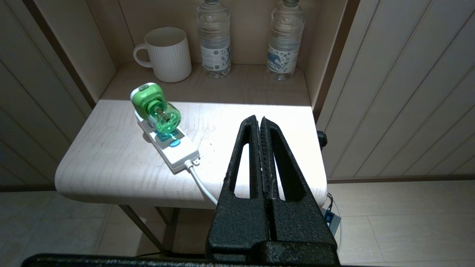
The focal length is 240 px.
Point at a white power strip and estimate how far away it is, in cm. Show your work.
Location: (177, 148)
Endpoints: (154, 145), (179, 128)
Size in pixels = √((179 - 154)² + (145 - 128)²) = 30 px
Physical size ≈ 5.5 cm
Distance = focal length × physical size / size in pixels = 240 × 5.5 / 30 = 44.0 cm
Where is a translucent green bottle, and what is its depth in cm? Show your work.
Location: (157, 111)
Endpoints: (138, 87), (173, 131)
Size in pixels = √((173 - 138)² + (131 - 87)²) = 56 px
Physical size ≈ 9.1 cm
Distance = focal length × physical size / size in pixels = 240 × 9.1 / 56 = 39.0 cm
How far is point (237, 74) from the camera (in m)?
0.60
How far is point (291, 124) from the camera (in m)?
0.50
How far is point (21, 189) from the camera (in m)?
1.18
